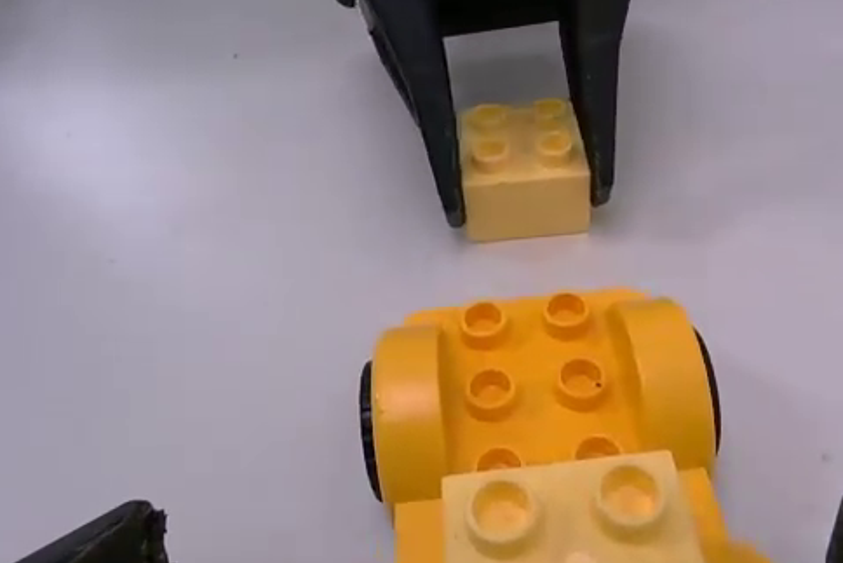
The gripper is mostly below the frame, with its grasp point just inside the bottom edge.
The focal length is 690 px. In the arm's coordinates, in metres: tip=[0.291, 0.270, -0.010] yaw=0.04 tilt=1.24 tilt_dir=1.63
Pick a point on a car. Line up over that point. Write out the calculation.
Car: pixel (667, 382)
Going straight down, the gripper lands at: (498, 537)
Error right in the picture ≈ 0.028 m
Error up in the picture ≈ 0.025 m
Picture right, in the arm's axes = (cos(yaw), sin(yaw)) = (cos(0.04), sin(0.04)) = (0.999, 0.040)
Picture up, in the arm's axes = (-sin(yaw), cos(yaw)) = (-0.040, 0.999)
Move = error right * picture right + error up * picture up = 0.028 * (0.999, 0.040) + 0.025 * (-0.040, 0.999) = (0.027, 0.026) m
Target = tip + move = (0.291, 0.270) + (0.027, 0.026) = (0.318, 0.296) m
Distance to move = sqrt(0.027^2 + 0.026^2) = 0.037 m
Lined up before the move (within 0.02 m)? 0.037 >= 0.02, so no
